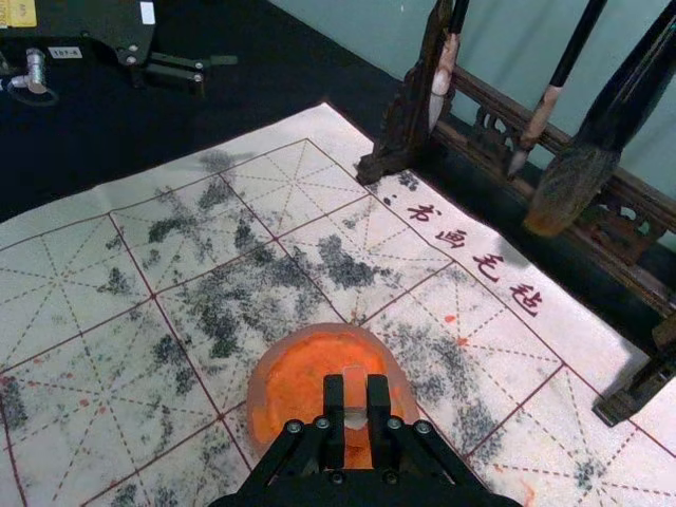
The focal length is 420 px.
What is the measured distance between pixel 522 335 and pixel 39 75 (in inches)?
13.86

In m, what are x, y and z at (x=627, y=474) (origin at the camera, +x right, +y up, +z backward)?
(0.159, -0.121, -0.225)

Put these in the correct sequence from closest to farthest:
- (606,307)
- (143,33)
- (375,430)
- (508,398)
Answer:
(375,430) → (508,398) → (143,33) → (606,307)

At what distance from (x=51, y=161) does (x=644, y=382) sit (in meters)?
0.47

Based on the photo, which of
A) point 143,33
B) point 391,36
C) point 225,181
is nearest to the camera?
point 143,33

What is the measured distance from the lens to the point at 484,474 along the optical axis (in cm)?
22.3

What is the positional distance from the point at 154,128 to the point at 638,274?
0.42 metres

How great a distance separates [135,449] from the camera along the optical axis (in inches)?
8.85

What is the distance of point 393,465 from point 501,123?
25.5cm

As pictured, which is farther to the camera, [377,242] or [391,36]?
[391,36]

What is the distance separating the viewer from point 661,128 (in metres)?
0.31

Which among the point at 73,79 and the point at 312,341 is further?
the point at 73,79

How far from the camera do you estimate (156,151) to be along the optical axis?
38.8 cm

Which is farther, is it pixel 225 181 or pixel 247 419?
pixel 225 181

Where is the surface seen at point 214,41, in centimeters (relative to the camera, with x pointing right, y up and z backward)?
(-15.8, 27.9, -54.3)

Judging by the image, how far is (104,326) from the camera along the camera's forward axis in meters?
0.27

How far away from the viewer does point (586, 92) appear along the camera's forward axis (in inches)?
13.34

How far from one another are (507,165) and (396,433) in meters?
0.22

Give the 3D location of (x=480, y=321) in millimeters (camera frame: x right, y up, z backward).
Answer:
(98, -46, -282)

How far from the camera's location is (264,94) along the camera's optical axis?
463mm

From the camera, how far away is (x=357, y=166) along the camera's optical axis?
38.8 centimetres

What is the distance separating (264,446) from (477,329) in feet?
0.51

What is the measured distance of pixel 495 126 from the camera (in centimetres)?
29.7
